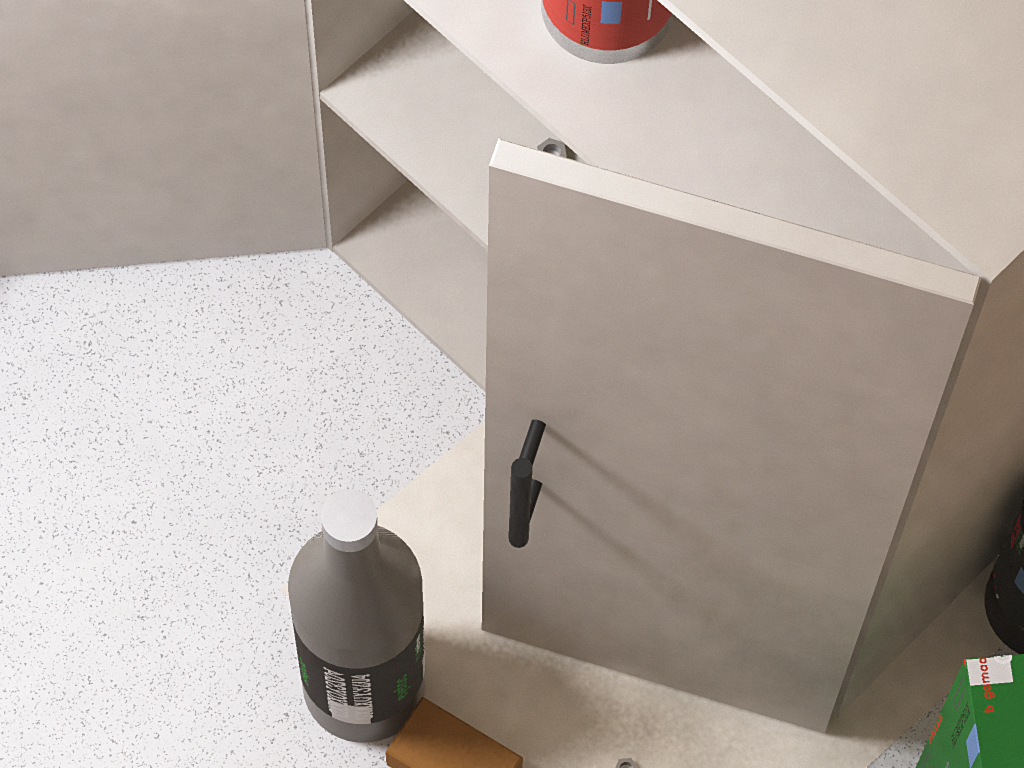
depth at the bottle seen at <358, 622>	1.88 m
nearer the camera, point <961, 98> or point <52, 259>	Point <961, 98>
range to point <322, 192>	2.11 m
Euclidean point <905, 46>–the bottle seen at <358, 622>	0.53 m
point <961, 98>–point <284, 570> distance	0.74 m
